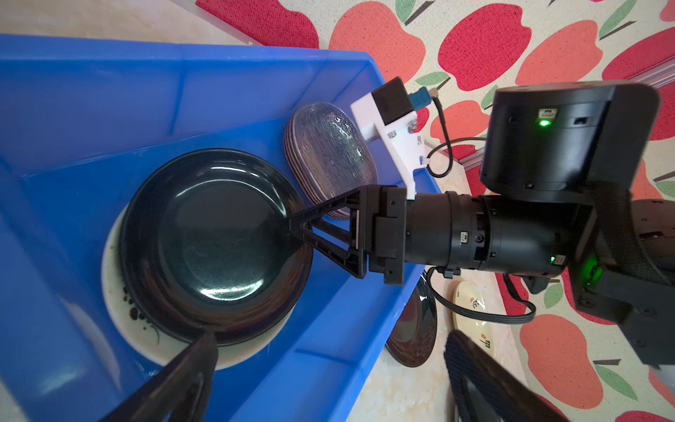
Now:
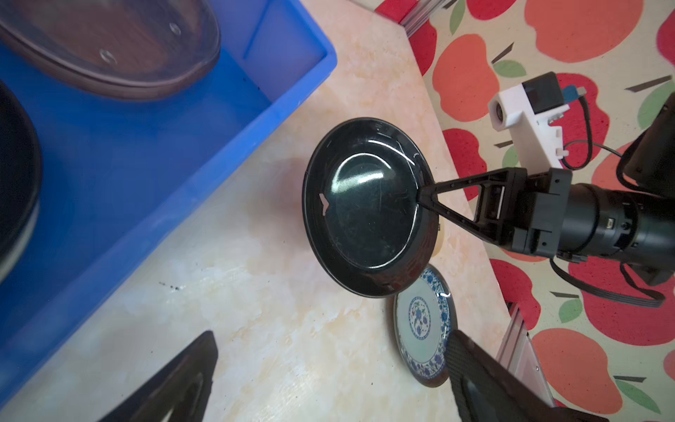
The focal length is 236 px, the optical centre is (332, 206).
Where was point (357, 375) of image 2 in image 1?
out of view
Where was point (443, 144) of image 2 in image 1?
hidden
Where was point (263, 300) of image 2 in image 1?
[373, 371]
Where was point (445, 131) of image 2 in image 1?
hidden
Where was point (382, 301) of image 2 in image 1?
[444, 402]
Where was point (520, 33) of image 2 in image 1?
hidden
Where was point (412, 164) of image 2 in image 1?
moved
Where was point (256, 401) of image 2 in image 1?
out of view
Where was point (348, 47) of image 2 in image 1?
hidden
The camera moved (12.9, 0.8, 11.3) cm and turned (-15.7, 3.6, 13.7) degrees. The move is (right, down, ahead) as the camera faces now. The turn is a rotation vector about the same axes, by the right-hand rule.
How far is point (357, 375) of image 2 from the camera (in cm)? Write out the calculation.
In image 1: out of view, so can't triangulate
Estimated depth ~ 26.2 cm
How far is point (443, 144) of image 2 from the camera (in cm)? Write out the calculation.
In image 1: hidden, so can't triangulate
Estimated depth ~ 55.8 cm
